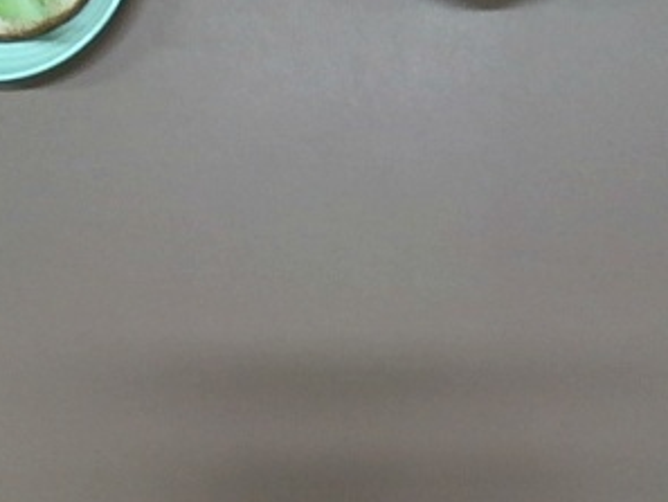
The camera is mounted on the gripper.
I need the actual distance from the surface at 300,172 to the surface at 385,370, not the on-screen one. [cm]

About 14.3 cm

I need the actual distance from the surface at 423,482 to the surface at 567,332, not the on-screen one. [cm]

About 14.2 cm

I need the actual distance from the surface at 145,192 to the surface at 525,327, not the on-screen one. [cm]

About 26.7 cm

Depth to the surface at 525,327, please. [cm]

About 57.5 cm

